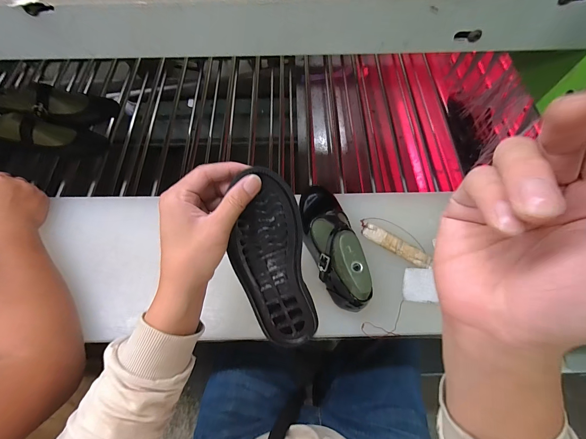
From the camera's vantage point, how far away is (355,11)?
0.30m

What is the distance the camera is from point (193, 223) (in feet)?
1.00

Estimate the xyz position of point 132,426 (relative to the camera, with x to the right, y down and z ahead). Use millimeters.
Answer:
(-156, 201, 292)

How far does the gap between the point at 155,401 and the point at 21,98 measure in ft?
2.31

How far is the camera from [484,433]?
0.21m

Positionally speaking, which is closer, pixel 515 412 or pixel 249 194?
pixel 515 412

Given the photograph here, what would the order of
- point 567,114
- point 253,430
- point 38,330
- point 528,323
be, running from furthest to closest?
point 253,430 → point 38,330 → point 528,323 → point 567,114

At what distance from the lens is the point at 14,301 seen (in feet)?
1.26

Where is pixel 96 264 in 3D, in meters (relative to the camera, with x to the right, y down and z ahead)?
(-0.309, 0.071, 0.474)

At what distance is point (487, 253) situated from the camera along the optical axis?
0.594 ft

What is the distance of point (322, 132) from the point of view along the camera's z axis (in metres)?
0.99

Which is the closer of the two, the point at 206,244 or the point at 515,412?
the point at 515,412

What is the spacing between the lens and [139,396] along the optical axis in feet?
0.95

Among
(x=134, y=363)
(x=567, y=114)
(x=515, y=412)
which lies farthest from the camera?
(x=134, y=363)

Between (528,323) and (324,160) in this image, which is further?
(324,160)

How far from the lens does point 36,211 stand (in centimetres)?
49.2

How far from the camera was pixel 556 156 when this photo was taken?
16.5cm

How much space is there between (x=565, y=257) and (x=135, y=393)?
0.35 meters

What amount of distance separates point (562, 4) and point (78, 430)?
2.072 feet

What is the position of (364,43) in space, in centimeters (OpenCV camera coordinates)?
(7.9, -19.5, 33.2)

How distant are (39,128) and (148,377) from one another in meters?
0.61

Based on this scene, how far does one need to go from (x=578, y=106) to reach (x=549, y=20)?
296mm

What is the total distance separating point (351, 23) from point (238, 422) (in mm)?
583
